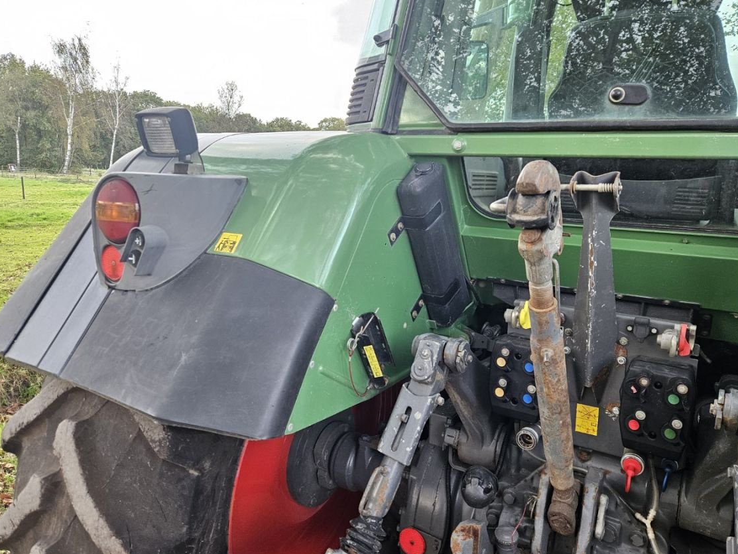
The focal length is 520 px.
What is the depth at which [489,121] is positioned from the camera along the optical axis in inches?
62.9

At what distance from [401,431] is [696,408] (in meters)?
0.86

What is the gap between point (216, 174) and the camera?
1.47m

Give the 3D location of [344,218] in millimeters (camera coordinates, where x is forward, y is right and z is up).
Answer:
(1297, -61, 146)

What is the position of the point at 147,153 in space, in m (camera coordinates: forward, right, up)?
(1.58, -0.67, 0.38)

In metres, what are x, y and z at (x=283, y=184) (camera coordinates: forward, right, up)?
(1.36, -0.22, 0.24)

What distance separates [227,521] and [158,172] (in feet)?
3.24

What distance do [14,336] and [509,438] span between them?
4.94 feet

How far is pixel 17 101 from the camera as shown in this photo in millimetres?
23544

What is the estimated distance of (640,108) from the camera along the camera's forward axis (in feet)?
4.53

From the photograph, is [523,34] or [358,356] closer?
[358,356]

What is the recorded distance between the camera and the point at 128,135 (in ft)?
84.5

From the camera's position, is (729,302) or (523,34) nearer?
(729,302)

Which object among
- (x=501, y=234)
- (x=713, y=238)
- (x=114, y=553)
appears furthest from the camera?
(x=501, y=234)

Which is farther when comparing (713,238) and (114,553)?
(713,238)

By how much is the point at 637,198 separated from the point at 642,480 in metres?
0.82

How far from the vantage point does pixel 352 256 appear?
131 cm

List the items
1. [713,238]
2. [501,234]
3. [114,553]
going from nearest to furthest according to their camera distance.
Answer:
[114,553]
[713,238]
[501,234]

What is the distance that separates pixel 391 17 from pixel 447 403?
132 cm

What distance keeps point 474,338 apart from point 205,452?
0.98 metres

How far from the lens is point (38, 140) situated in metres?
25.9

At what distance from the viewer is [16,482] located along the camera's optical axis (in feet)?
4.48

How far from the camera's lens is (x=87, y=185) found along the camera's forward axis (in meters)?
20.4
